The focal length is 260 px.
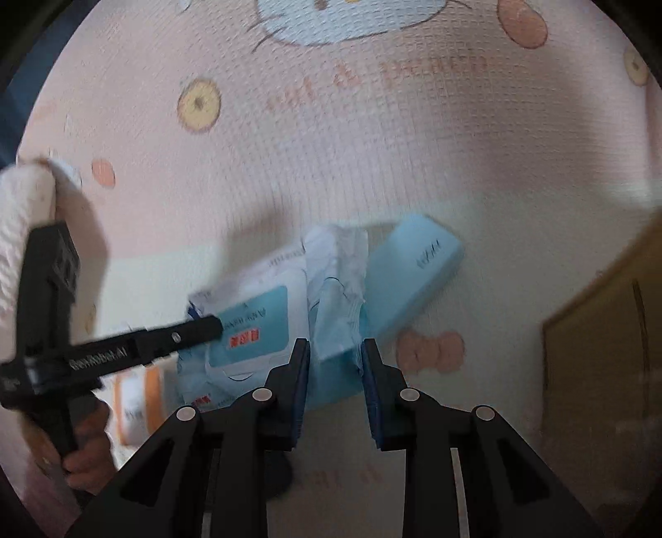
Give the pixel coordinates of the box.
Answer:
(600,352)

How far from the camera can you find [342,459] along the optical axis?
155 millimetres

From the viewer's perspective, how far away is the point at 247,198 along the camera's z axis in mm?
195

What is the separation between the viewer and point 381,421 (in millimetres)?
68

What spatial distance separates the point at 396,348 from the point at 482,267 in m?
0.09

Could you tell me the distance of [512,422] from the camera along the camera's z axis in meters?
0.12

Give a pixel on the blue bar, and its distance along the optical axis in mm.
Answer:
[413,273], 170 mm

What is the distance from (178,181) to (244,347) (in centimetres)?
14.4

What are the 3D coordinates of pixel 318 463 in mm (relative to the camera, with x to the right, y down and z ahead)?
(-8, 146, 160)

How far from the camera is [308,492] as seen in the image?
0.493 ft

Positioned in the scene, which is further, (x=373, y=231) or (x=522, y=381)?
(x=373, y=231)

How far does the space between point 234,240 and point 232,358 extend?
11.0 cm

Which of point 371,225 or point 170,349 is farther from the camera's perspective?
point 371,225

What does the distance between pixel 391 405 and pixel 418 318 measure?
11.3 centimetres

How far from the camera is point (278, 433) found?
0.06 m

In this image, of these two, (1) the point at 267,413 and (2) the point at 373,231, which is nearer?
(1) the point at 267,413

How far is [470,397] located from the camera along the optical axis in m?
0.14

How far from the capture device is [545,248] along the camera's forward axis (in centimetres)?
15.2

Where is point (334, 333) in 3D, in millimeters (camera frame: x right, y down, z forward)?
(2, 25, 112)
